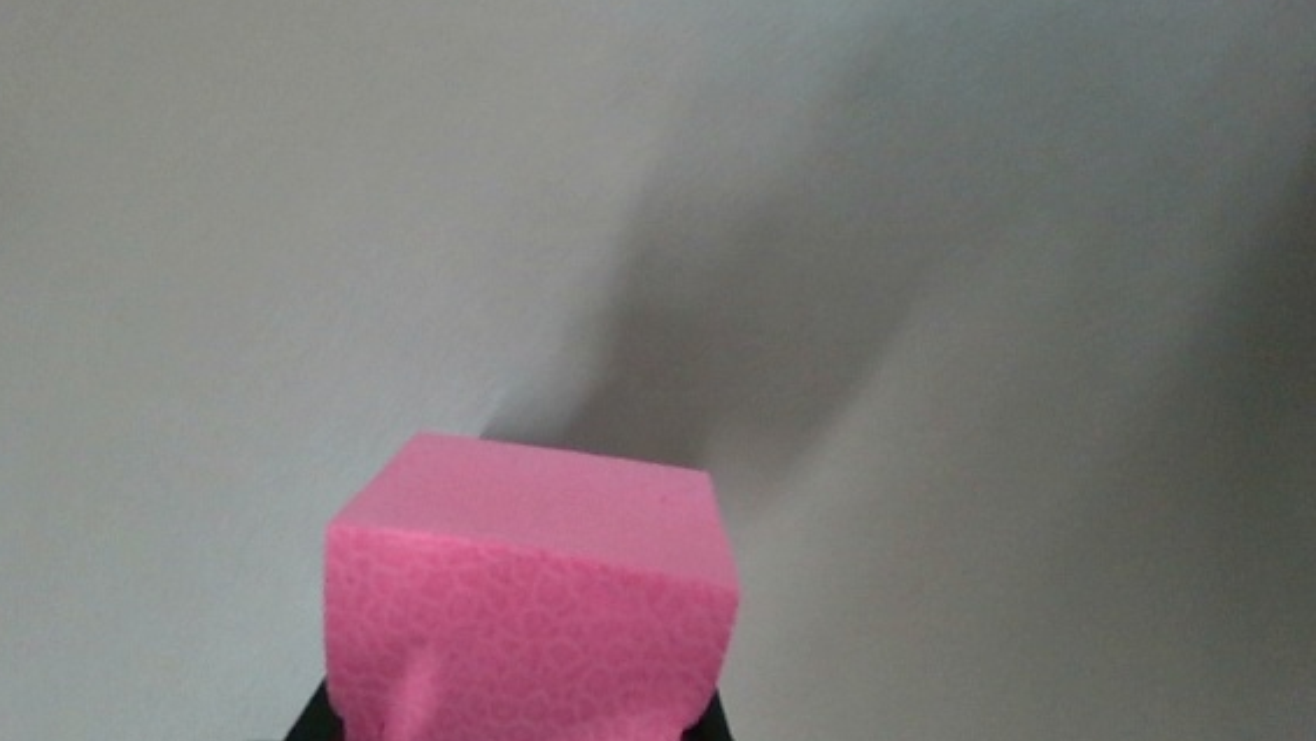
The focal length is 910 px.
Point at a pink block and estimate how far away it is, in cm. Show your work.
Pixel: (532, 602)
Edges: (326, 657), (697, 713)
Size in the image = √((697 − 326)² + (713 − 657)²) = 375 px
Real size ≈ 5.5 cm
Distance from the camera = focal length × real size / size in the image = 910 × 5.5 / 375 = 13.3 cm
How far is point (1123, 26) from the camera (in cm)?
25.5
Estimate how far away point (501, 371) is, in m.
0.285
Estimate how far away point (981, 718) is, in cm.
28.5
